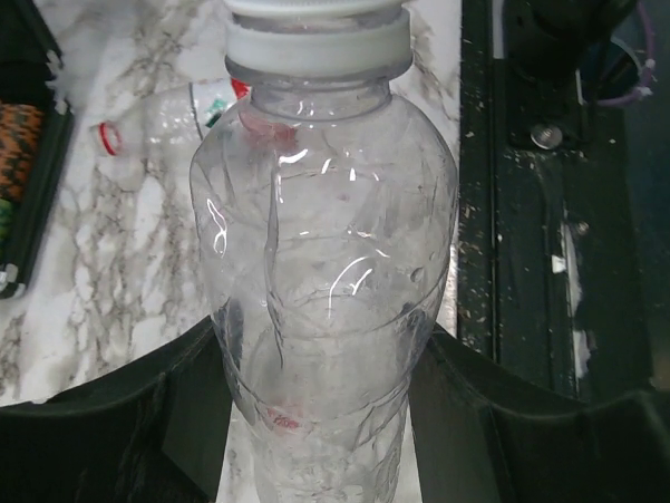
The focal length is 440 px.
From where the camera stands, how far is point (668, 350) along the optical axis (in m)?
0.351

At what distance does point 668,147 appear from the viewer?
417mm

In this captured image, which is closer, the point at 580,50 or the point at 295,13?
the point at 295,13

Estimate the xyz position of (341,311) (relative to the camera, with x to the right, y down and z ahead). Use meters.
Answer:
(0.001, 0.011, 0.083)

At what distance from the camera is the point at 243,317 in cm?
9.3

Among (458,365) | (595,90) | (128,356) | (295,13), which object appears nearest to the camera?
(295,13)

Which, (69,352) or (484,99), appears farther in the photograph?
(484,99)

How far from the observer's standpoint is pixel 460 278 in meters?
0.386

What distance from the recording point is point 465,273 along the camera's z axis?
1.270 ft

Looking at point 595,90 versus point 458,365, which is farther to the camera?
point 595,90

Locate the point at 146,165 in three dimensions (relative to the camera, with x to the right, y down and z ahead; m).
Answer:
(-0.186, -0.084, 0.433)

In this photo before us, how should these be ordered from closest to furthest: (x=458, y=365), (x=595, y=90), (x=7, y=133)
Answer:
(x=458, y=365) < (x=7, y=133) < (x=595, y=90)

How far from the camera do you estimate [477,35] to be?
1.603ft

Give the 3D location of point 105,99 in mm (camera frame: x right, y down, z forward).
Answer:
(-242, -160, 464)

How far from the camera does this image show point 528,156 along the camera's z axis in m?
0.421

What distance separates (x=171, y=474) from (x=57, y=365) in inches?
13.81

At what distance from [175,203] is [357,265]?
0.373 meters

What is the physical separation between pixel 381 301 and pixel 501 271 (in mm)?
331

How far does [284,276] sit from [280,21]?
43mm

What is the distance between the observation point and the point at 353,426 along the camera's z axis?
10.4 cm

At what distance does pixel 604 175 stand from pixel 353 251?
42.2cm

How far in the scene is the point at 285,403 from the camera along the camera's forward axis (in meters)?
0.098
